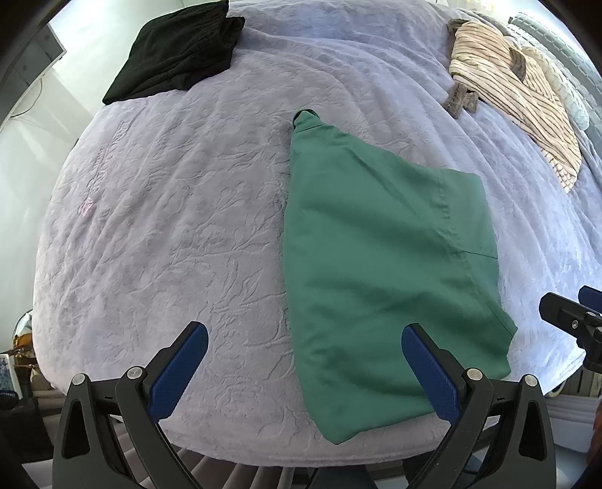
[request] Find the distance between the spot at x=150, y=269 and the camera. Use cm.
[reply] About 25.2 cm.
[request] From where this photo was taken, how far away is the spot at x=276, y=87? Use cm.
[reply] About 33.6 cm.
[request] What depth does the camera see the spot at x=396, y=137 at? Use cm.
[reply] About 30.4 cm.
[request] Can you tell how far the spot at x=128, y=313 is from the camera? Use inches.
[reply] About 9.3 in.
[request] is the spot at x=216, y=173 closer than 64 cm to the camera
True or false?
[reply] True.
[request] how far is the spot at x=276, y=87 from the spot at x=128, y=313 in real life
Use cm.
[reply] About 43.1 cm.
